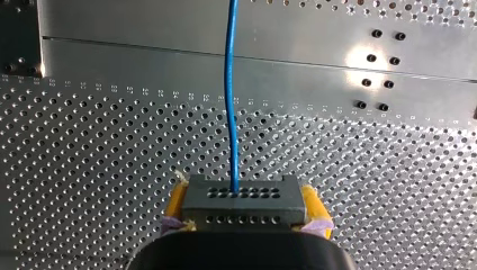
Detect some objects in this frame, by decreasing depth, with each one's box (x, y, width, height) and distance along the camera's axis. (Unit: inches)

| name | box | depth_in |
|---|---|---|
| black screw | [3, 64, 13, 9] | 16.9 |
| black metal plate | [0, 0, 42, 78] | 16.7 |

